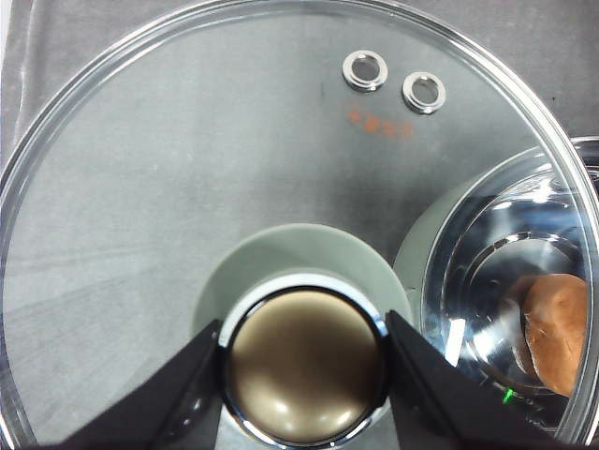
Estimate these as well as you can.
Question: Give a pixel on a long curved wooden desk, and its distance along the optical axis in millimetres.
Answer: I can't find the long curved wooden desk in this picture.

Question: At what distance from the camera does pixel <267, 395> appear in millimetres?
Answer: Seen from the camera, pixel <267, 395> lies at a depth of 101 mm.

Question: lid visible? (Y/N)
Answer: Y.

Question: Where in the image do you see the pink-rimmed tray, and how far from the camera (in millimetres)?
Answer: No pink-rimmed tray in view, so I can't say.

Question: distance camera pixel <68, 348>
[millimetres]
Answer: The camera is separated from pixel <68, 348> by 424 mm.

